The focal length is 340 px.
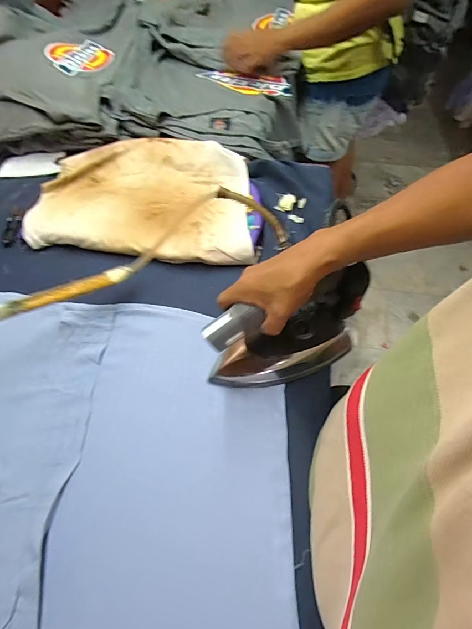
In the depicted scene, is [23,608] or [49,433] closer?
[23,608]

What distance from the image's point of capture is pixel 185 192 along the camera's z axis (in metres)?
0.606

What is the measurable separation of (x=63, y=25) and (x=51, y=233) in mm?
674

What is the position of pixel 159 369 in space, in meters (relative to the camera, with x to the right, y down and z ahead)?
(-0.103, 0.074, 0.456)

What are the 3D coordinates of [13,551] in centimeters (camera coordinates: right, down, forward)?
(-23.2, 24.7, 35.2)

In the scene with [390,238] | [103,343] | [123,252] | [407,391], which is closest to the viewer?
[407,391]

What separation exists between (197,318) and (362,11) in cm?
69.5

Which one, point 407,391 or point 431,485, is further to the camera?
point 407,391

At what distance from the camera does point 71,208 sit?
582 millimetres

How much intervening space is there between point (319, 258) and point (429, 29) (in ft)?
3.884

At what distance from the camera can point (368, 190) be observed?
1.953m

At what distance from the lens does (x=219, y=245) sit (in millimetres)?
529

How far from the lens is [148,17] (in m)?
0.856

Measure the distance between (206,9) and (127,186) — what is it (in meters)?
0.749

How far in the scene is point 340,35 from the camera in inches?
27.89

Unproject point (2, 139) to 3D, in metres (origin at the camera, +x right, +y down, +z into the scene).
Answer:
(-0.459, -0.344, 0.662)

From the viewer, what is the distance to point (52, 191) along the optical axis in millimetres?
609

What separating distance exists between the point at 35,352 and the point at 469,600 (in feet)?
1.644

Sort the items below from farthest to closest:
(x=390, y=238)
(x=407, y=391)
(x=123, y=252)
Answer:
1. (x=123, y=252)
2. (x=390, y=238)
3. (x=407, y=391)

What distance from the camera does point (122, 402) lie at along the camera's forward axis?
430mm

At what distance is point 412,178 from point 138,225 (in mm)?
2026

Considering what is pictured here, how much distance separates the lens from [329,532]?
290mm

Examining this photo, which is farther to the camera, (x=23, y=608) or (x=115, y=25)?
(x=115, y=25)
